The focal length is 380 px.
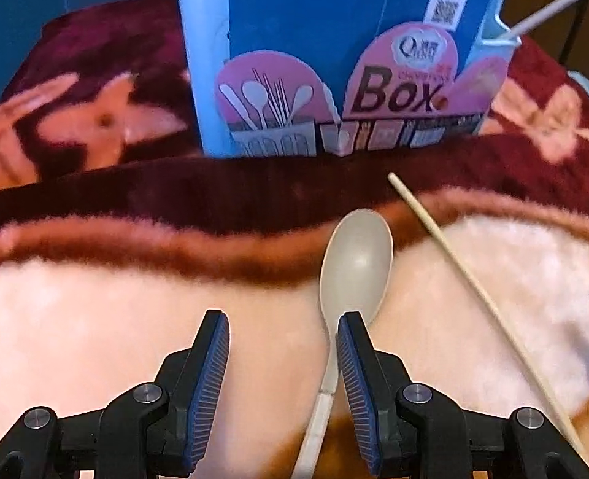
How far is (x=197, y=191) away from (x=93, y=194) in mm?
57

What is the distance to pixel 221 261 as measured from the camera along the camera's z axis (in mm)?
158

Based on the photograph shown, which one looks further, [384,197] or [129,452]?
[384,197]

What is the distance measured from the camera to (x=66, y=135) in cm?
21.4

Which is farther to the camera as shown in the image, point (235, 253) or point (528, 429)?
point (235, 253)

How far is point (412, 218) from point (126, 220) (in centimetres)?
13.6

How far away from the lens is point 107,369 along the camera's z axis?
0.13 meters

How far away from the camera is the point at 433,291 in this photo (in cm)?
15.4

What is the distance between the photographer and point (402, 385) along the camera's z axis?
0.09 meters

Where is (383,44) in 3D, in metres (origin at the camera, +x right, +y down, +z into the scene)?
(0.040, -0.085, 0.147)

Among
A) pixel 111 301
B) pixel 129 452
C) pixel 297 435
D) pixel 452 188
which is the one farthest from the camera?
pixel 452 188

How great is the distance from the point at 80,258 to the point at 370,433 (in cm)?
14.3

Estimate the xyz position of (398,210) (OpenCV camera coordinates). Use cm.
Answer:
(5.0, -1.4, 17.7)

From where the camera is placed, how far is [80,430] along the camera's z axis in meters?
0.07

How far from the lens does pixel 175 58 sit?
0.867ft

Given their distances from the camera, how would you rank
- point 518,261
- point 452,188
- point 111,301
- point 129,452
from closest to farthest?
point 129,452 → point 111,301 → point 518,261 → point 452,188

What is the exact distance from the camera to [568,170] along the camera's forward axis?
0.21m

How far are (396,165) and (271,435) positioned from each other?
0.482ft

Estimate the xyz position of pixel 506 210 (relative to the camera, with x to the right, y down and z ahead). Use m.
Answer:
(0.116, -0.014, 0.183)

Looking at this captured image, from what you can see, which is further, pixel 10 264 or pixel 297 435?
pixel 10 264

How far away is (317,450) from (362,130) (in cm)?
14.9

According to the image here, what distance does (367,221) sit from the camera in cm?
16.2

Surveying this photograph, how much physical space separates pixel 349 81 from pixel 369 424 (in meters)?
0.14
